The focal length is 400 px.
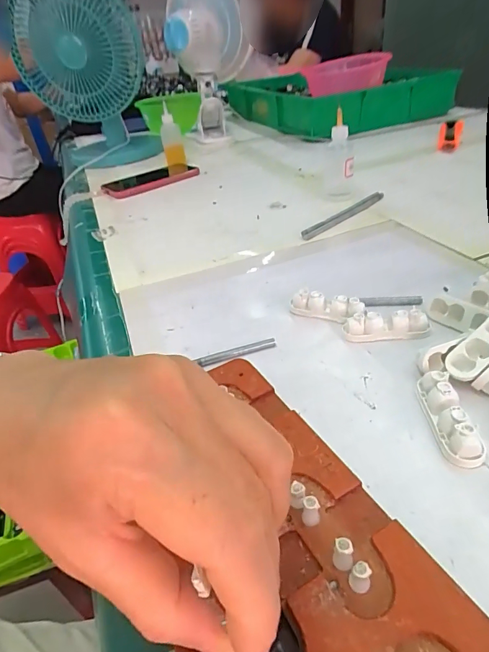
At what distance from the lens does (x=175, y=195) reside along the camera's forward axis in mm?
656

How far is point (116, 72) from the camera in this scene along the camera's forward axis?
78.1 centimetres

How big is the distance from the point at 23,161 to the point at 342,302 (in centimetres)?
172.7

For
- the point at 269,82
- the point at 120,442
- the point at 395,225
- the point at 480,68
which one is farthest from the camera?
the point at 480,68

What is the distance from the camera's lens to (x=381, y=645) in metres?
0.137

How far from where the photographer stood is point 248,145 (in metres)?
0.870

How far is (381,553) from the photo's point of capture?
16.2cm

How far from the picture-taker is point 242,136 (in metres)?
0.946

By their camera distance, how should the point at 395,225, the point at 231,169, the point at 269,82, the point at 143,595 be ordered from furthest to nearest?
the point at 269,82 > the point at 231,169 > the point at 395,225 > the point at 143,595

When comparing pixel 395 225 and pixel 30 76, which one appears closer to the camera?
pixel 395 225

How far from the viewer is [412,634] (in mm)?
139

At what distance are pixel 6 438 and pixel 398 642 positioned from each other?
14.4cm

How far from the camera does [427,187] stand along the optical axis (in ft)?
1.814

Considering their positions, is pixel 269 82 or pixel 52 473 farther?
pixel 269 82

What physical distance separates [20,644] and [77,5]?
90.7cm

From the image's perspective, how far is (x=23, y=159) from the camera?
160.4 centimetres

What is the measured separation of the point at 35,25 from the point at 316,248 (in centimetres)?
73.9

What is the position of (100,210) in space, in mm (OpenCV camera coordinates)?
(-218, -175, 613)

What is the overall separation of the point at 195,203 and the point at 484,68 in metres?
1.368

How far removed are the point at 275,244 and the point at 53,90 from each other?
0.643 meters

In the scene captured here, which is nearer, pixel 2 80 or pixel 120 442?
pixel 120 442

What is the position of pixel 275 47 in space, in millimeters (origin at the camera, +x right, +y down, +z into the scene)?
(182, -1650, 2396)

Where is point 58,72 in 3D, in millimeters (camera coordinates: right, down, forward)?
(-361, -492, 785)
